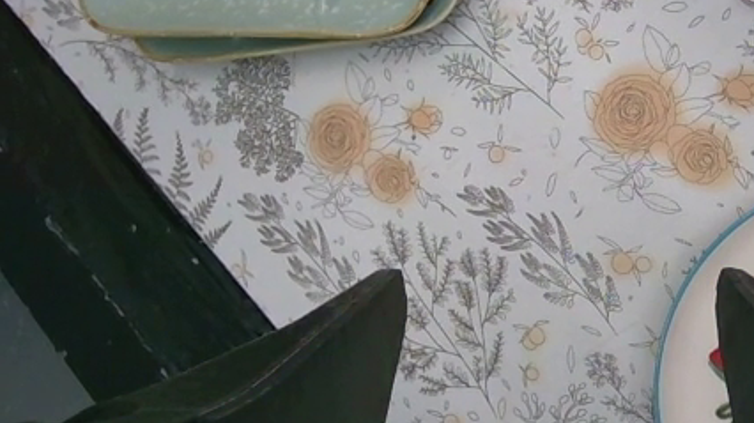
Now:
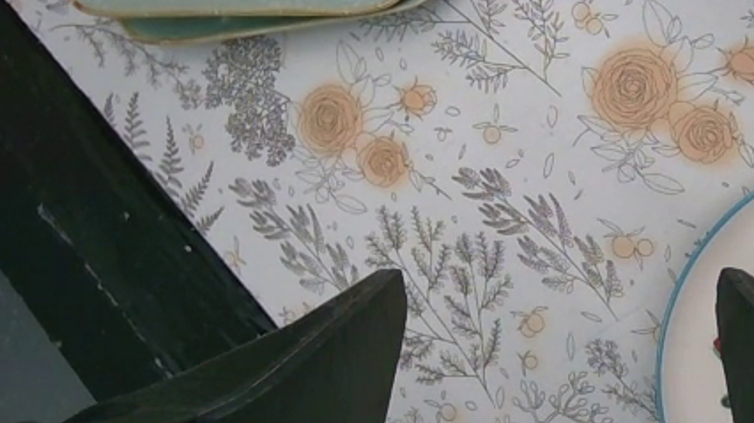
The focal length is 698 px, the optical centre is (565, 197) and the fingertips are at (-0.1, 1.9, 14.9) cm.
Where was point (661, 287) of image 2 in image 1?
[658, 303]
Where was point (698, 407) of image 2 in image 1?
[694, 419]
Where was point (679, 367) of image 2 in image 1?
[677, 379]
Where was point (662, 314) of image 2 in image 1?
[660, 328]
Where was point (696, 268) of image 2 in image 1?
[693, 285]
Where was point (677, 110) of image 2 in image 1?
[674, 133]
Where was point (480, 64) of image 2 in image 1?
[485, 86]
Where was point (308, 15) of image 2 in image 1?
[321, 37]
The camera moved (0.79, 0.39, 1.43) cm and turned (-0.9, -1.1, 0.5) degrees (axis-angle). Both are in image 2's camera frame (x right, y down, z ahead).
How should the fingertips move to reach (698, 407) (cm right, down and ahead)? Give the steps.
Match in image 1: (694, 419)
Lens distortion: small
Without the rotation = (694, 419) rotated by (0.9, 1.1, -0.5) degrees = (709, 407)
Parallax in x = 709 - 698 = 11 px
Pixels from centre = 709 - 565 = 144 px
Depth = (focal length · move right - pixels from centre · move ahead) / parallax = (698 · 0.79 - 144 · 1.43) / 11 = (551.42 - 205.92) / 11 = 345.5 / 11 = 31.4 cm
Right of the camera = (x - centre x) · depth / focal length = (698 - 565) · 31.4 / 698 = 6.0 cm
Down from the camera = (y - centre y) · depth / focal length = (407 - 197) · 31.4 / 698 = 9.4 cm
From the fingertips = (right, down, depth) - fingertips = (6.0, 9.4, 31.4) - (-0.1, 1.9, 14.9) = (6.1, 7.5, 16.5) cm
Between the fingers? no
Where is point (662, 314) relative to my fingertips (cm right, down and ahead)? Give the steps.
Match in image 1: (660, 328)
Lens distortion: small
Without the rotation = (660, 328) rotated by (0.9, 1.1, -0.5) degrees = (674, 316)
Parallax in x = 674 - 662 = 12 px
Pixels from centre = 674 - 565 = 109 px
Depth = (focal length · move right - pixels from centre · move ahead) / parallax = (698 · 0.79 - 109 · 1.43) / 12 = (551.42 - 155.87) / 12 = 395.55 / 12 = 33.0 cm
Right of the camera = (x - centre x) · depth / focal length = (662 - 565) · 33.0 / 698 = 4.6 cm
Down from the camera = (y - centre y) · depth / focal length = (314 - 197) · 33.0 / 698 = 5.5 cm
From the fingertips = (right, down, depth) - fingertips = (4.6, 5.5, 33.0) - (-0.1, 1.9, 14.9) = (4.7, 3.6, 18.1) cm
Between the fingers? no
